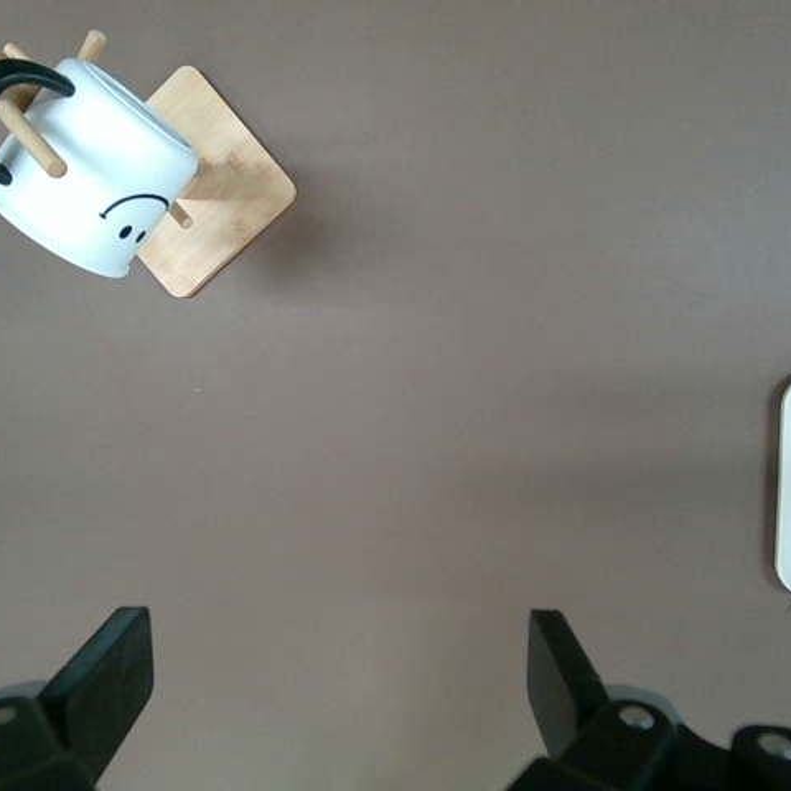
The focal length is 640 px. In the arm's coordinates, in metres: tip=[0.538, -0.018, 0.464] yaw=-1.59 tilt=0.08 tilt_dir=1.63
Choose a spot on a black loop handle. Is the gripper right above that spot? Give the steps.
Black loop handle: pixel (0, 74)
Where the gripper would land: (411, 419)
Gap right in the image ~ -0.181 m
Gap up in the image ~ 0.209 m
Image right, in the arm's axes = (cos(yaw), sin(yaw)) = (cos(-1.59), sin(-1.59)) = (-0.019, -1.000)
Image up, in the arm's axes = (-sin(yaw), cos(yaw)) = (1.000, -0.019)
Move = gap right * image right + gap up * image up = -0.181 * (-0.019, -1.000) + 0.209 * (1.000, -0.019) = (0.212, 0.177) m
Goal = tip + move = (0.538, -0.018) + (0.212, 0.177) = (0.750, 0.159) m
Length of the move = sqrt(0.212**2 + 0.177**2) = 0.276 m
Lined up (within 0.02 m)? 0.276 >= 0.02, so no
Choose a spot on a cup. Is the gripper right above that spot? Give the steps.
Cup: pixel (91, 215)
Where the gripper would land: (411, 419)
Gap right in the image ~ -0.161 m
Gap up in the image ~ 0.149 m
Image right, in the arm's axes = (cos(yaw), sin(yaw)) = (cos(-1.59), sin(-1.59)) = (-0.019, -1.000)
Image up, in the arm's axes = (-sin(yaw), cos(yaw)) = (1.000, -0.019)
Move = gap right * image right + gap up * image up = -0.161 * (-0.019, -1.000) + 0.149 * (1.000, -0.019) = (0.152, 0.158) m
Goal = tip + move = (0.538, -0.018) + (0.152, 0.158) = (0.690, 0.140) m
Length of the move = sqrt(0.152**2 + 0.158**2) = 0.219 m
Lined up (within 0.02 m)? 0.219 >= 0.02, so no
